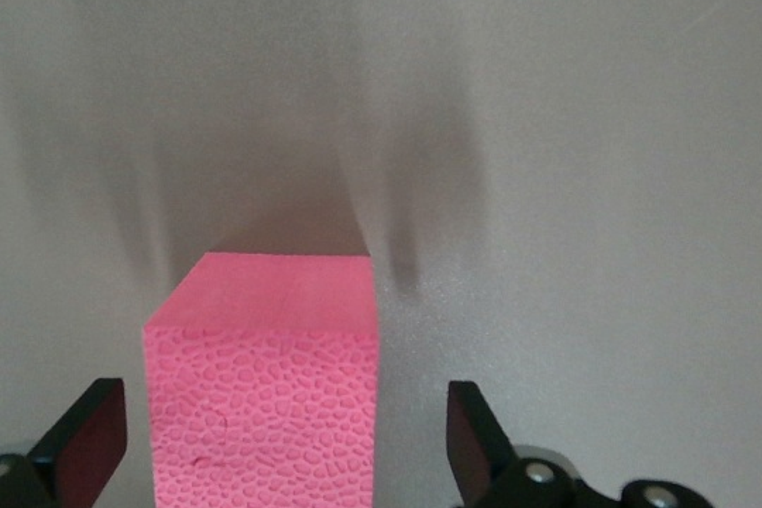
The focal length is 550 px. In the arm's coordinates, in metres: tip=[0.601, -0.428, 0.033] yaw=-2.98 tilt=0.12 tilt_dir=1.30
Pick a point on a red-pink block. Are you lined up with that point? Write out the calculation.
Red-pink block: pixel (263, 418)
Going straight down, the gripper lands at: (286, 411)
Error right in the image ≈ -0.003 m
Error up in the image ≈ 0.012 m
Image right, in the arm's axes = (cos(yaw), sin(yaw)) = (cos(-2.98), sin(-2.98)) = (-0.987, -0.161)
Image up, in the arm's axes = (-sin(yaw), cos(yaw)) = (0.161, -0.987)
Move = error right × image right + error up × image up = -0.003 × (-0.987, -0.161) + 0.012 × (0.161, -0.987) = (0.005, -0.011) m
Target = tip + move = (0.601, -0.428) + (0.005, -0.011) = (0.606, -0.439) m
Length of the move = √(0.005² + (-0.011)²) = 0.012 m
Lined up (within 0.02 m)? 0.012 < 0.02, so yes
